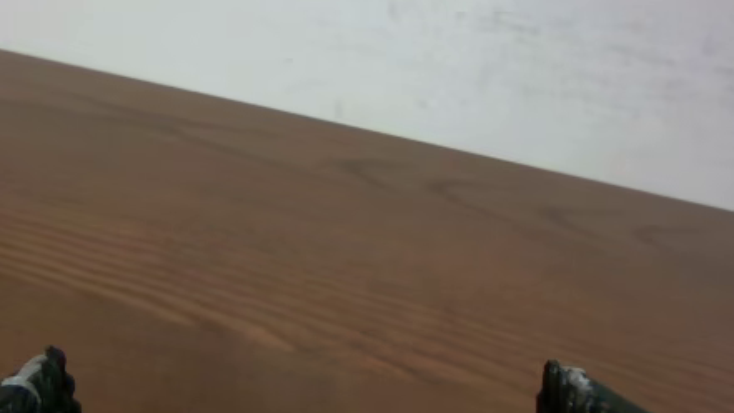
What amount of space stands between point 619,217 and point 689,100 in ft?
0.471

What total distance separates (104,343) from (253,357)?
0.085 metres

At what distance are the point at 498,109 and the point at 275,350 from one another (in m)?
0.398

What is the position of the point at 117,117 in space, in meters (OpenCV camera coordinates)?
(-0.253, -0.090, 0.524)

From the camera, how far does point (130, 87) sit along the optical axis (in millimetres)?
595

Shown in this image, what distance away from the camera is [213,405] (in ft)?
0.904

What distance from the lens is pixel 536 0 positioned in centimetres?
55.1

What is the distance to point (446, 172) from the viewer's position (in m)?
0.575

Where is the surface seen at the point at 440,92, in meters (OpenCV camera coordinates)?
(0.078, -0.124, 0.601)

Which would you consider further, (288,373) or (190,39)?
(190,39)

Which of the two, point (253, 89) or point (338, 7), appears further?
point (253, 89)

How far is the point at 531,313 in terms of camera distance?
40.2 cm

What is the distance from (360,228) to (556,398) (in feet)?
1.170

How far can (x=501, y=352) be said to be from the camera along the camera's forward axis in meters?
0.360

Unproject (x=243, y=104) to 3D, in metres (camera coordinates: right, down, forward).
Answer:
(-0.144, -0.119, 0.619)

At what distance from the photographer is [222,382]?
289mm

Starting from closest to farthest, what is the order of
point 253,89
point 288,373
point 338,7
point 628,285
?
point 288,373
point 628,285
point 338,7
point 253,89

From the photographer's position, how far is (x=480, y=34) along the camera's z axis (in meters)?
0.570

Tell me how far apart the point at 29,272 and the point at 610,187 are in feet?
1.881

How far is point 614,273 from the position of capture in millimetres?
474

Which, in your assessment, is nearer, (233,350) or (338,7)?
(233,350)

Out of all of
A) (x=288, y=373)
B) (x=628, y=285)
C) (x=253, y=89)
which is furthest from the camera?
(x=253, y=89)

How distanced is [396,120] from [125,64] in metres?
0.325
